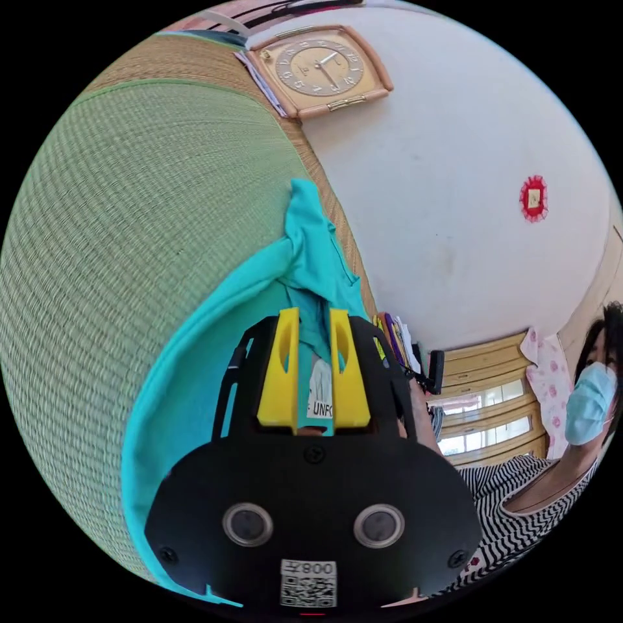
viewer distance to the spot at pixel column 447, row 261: 35.6 inches
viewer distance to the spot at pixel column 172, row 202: 4.8 inches
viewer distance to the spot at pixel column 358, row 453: 1.8 inches
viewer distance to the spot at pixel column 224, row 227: 7.2 inches
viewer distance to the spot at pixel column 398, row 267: 39.7 inches
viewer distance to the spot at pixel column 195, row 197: 5.7 inches
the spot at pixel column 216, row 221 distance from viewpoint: 6.7 inches
